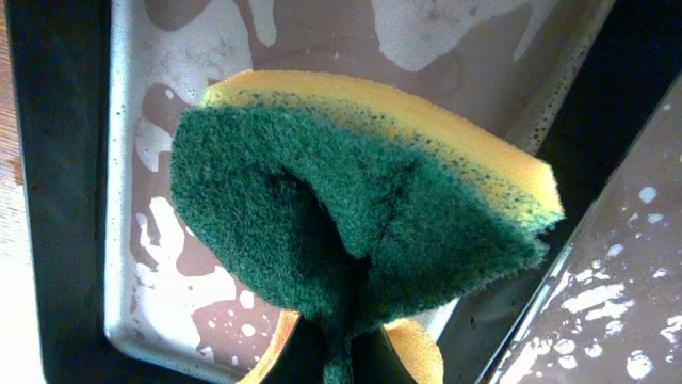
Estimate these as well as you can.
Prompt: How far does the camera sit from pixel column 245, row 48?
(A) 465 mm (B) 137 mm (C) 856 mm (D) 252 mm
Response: B

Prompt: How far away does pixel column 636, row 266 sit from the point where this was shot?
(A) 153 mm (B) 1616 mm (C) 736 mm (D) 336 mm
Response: A

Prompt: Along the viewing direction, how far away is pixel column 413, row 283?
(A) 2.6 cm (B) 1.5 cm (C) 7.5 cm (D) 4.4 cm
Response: C

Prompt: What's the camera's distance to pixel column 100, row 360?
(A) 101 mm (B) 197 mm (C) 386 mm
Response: B

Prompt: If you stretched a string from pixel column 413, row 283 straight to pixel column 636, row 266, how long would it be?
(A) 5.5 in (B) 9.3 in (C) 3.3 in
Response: A

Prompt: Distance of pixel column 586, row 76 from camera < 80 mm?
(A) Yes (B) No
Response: B

